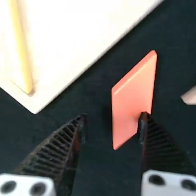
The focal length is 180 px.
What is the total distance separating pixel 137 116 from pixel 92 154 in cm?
5.8

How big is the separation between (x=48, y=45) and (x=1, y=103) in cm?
6.3

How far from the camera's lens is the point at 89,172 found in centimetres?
17.5

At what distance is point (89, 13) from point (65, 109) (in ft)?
0.226

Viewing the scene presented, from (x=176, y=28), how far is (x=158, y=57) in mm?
19

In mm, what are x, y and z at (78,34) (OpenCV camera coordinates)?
(-11, -38, 109)

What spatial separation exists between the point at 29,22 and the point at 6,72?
0.038m

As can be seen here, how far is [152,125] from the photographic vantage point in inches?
4.37

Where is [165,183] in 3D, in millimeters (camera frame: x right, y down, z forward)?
(26, 33, 73)

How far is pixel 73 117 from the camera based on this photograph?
142 mm

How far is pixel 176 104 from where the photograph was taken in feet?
0.421

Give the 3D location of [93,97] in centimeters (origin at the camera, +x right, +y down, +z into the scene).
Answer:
(-0.3, 0.0, 13.1)

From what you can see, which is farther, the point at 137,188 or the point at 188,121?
the point at 137,188

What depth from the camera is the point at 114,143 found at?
14.8cm

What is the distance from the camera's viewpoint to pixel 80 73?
0.399 feet

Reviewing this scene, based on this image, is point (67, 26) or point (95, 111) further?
point (95, 111)

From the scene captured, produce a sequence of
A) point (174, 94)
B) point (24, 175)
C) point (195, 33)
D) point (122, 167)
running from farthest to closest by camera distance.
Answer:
point (122, 167) → point (174, 94) → point (195, 33) → point (24, 175)

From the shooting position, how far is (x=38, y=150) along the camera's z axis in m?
0.094

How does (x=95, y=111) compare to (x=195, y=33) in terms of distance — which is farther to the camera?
(x=95, y=111)

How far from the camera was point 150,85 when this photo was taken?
119mm

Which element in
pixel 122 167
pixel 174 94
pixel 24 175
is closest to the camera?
pixel 24 175

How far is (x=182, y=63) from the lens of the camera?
113mm

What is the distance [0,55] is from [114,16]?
7.5 cm
